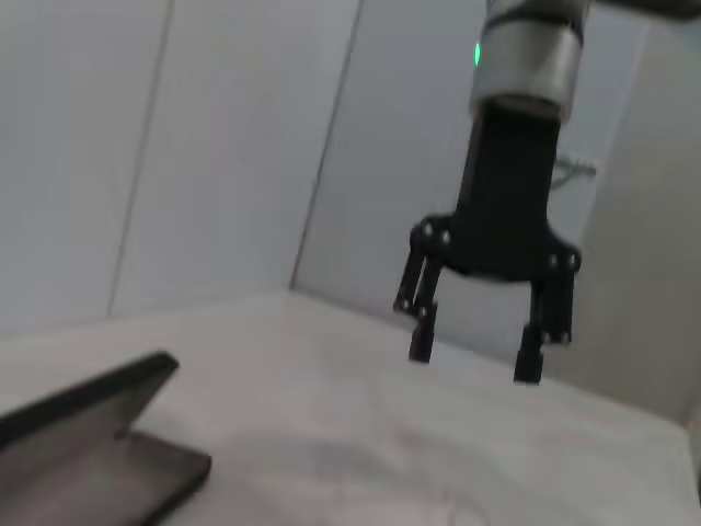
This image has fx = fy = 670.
> Compared with point column 630, row 42, is point column 260, row 392 farther from the camera?
No.
> Estimate depth: point column 263, row 390.
671 millimetres.
> From where the camera sits, does point column 597, row 36 lie nearer than point column 127, row 186?
No.
> farther from camera: point column 322, row 23 or point column 653, row 367?
Point column 653, row 367.
